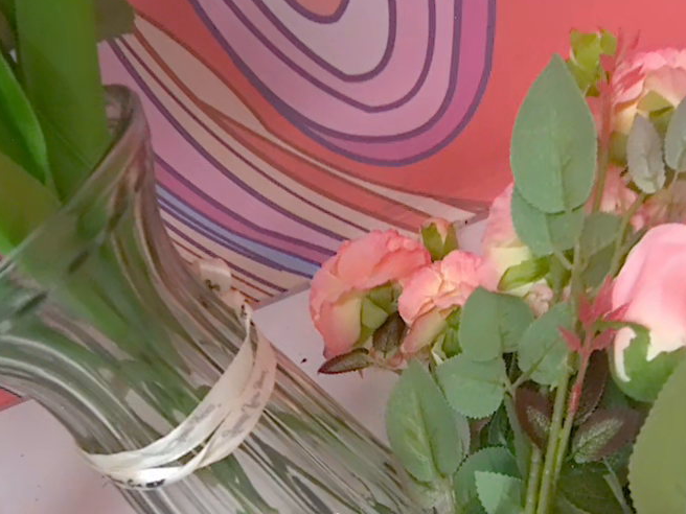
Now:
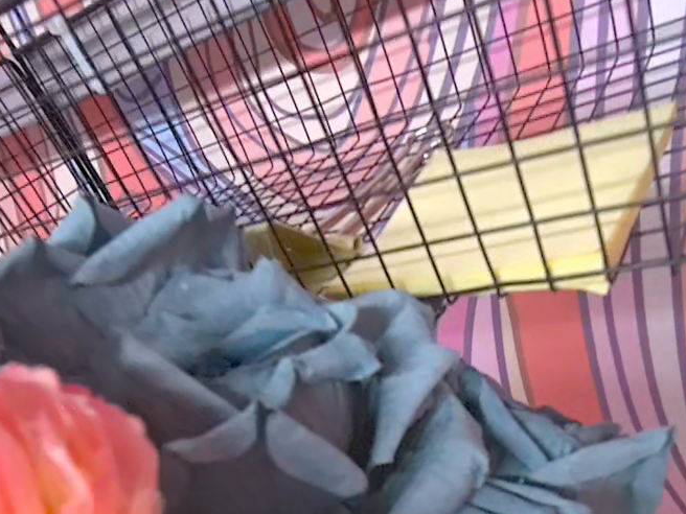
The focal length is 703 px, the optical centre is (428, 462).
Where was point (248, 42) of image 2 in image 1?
out of view
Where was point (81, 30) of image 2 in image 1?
out of view
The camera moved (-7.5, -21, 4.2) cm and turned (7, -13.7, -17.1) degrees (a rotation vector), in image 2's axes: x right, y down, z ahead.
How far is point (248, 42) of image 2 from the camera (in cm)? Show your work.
Match in image 1: out of view, so can't triangulate
Depth ≈ 33.2 cm
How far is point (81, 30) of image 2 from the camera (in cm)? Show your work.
Match in image 1: out of view, so can't triangulate
Depth ≈ 33.4 cm
